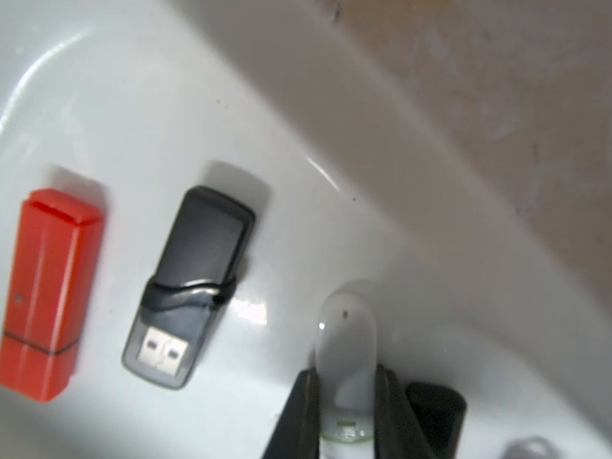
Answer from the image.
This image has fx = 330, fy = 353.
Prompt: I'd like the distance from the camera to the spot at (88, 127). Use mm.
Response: Approximately 85mm.

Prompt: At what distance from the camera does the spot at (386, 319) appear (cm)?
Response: It's roughly 9.1cm from the lens.

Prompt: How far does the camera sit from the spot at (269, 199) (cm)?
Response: It's roughly 8.5cm from the lens.

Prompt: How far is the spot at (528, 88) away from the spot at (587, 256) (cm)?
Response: Looks like 4.5cm.

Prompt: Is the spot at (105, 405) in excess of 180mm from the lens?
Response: no

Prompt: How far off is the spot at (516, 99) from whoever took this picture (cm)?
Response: Around 7.4cm.

